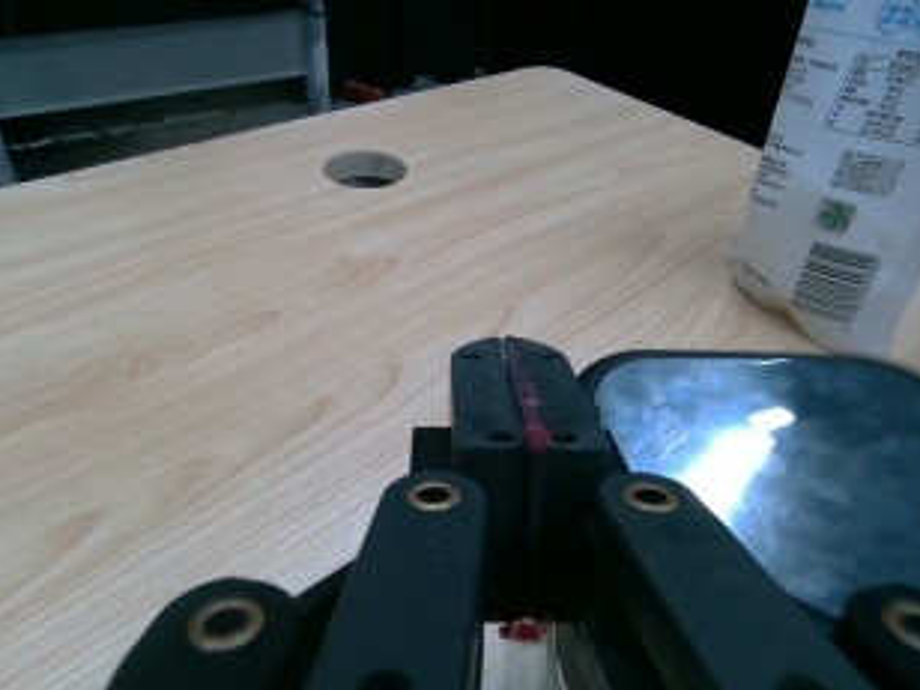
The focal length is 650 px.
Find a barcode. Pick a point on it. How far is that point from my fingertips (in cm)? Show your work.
Where the fingertips would meet: at (495, 402), depth ≈ 11.4 cm
Barcode: at (837, 273), depth ≈ 26.6 cm
Ahead = object depth − fingertip depth = 26.6 − 11.4 = 15.2 cm
Right of the fingertips ≈ 15.5 cm
Down from the fingertips ≈ -4.3 cm
Total distance = √(ahead² + right² + down²) = √(15.2² + 15.5² + (-4.3)²) = 22.1 cm
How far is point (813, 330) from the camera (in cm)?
28.5
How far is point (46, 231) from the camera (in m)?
0.316
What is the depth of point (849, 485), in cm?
9.6
